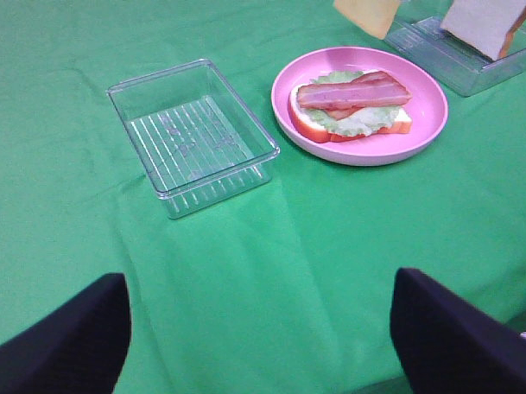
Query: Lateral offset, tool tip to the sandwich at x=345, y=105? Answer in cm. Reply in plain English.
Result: Roughly 10.8 cm to the right for the sandwich at x=345, y=105.
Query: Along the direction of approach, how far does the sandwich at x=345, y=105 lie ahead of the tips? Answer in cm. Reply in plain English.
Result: Still 40.4 cm.
